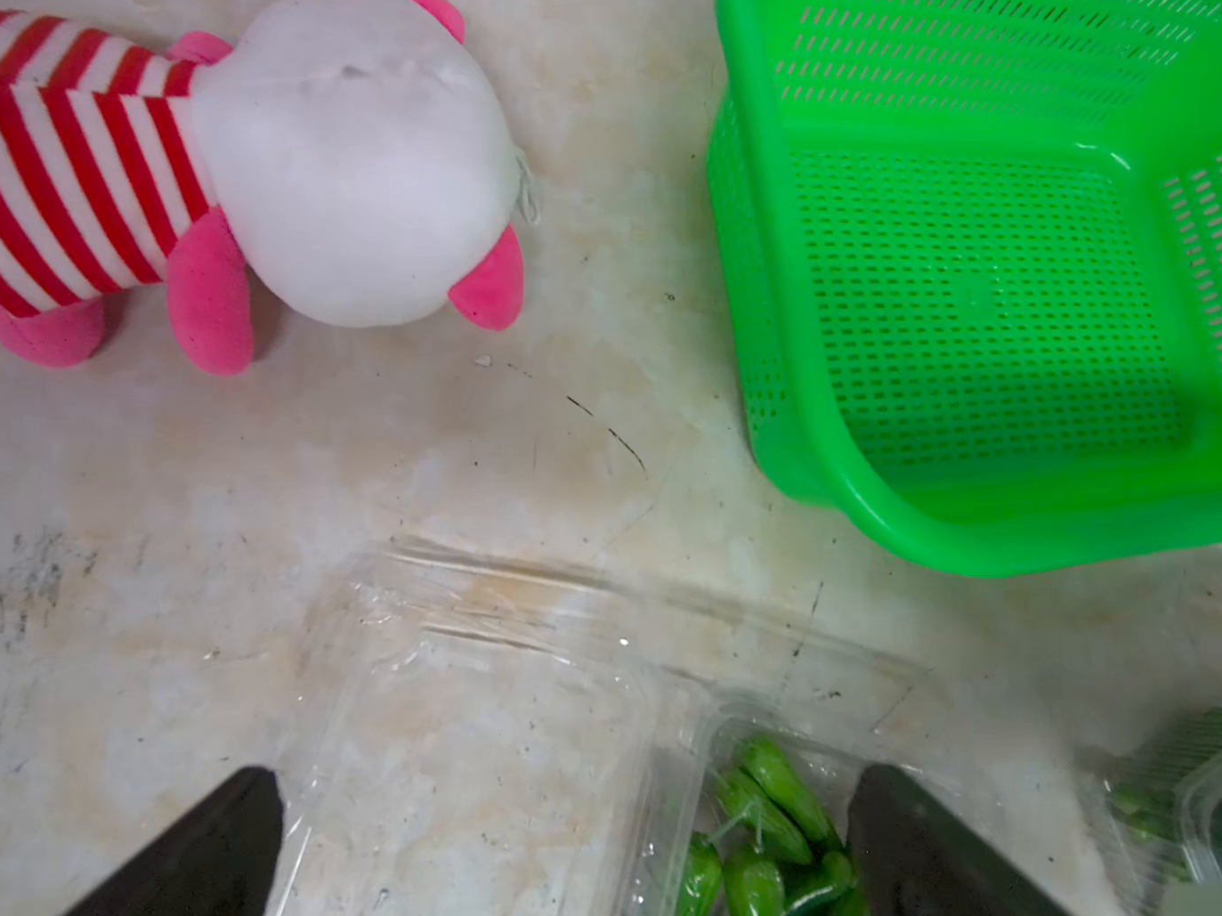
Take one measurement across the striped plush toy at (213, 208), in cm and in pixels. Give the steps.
Actual size ≈ 12.1 cm
Edge pixels: (204, 34), (223, 373)
Size in the image = √((223 - 204)² + (373 - 34)²) = 340 px
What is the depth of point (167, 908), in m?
0.071
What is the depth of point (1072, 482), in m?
0.329
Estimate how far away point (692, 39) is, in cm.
33.7
